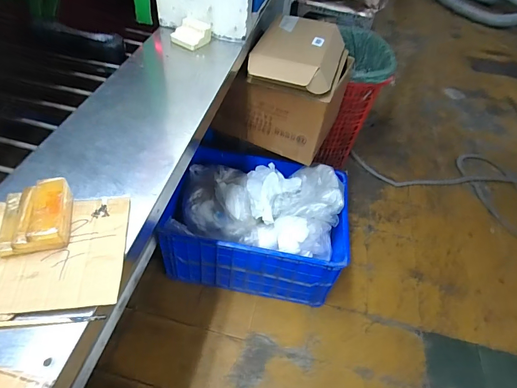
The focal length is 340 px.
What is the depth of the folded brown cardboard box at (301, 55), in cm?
103.8
